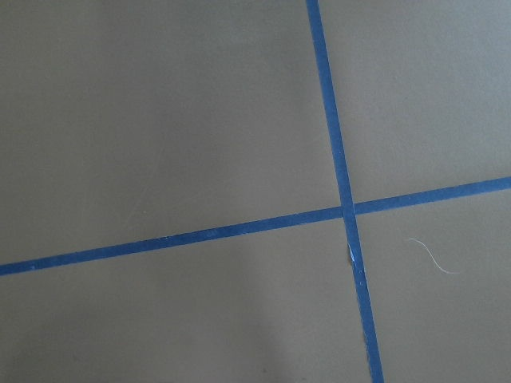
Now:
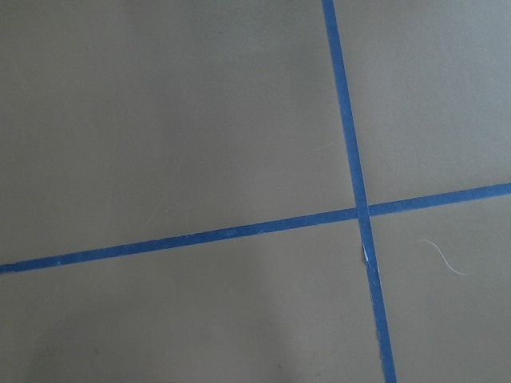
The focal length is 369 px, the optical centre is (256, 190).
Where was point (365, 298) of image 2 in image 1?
[351, 299]
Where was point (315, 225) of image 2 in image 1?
[299, 225]
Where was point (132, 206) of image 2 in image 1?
[108, 207]
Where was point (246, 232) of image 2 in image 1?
[228, 233]
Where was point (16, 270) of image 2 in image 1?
out of view
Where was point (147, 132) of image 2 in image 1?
[122, 129]
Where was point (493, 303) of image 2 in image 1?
[482, 303]
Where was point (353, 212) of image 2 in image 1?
[338, 211]
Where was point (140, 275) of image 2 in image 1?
[118, 279]
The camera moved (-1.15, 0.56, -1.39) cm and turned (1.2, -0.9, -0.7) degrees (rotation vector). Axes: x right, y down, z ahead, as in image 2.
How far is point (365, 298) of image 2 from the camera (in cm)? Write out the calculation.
Same point in image 1: (351, 299)
Lens distortion: small
Without the rotation = (351, 299) rotated by (-1.2, 0.9, 0.7) degrees = (356, 309)
Parallax in y = 309 - 298 = 11 px
Pixels from centre = 309 - 190 = 119 px
Depth = (focal length * move down - pixels from centre * move ahead) / parallax = (369 * 0.56 - 119 * (-1.39)) / 11 = (206.64 - (-165.41)) / 11 = 372.05 / 11 = 33.8 cm
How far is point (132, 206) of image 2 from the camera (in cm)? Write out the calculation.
Same point in image 1: (108, 207)
Lens distortion: small
Without the rotation = (108, 207) rotated by (-1.2, 0.9, 0.7) degrees = (114, 213)
Parallax in x = 114 - 132 = -18 px
Pixels from centre = 114 - 256 = -142 px
Depth = (focal length * move right - pixels from centre * move ahead) / parallax = (369 * (-1.15) - (-142) * (-1.39)) / (-18) = (-424.35 - 197.38) / (-18) = -621.73 / (-18) = 34.5 cm
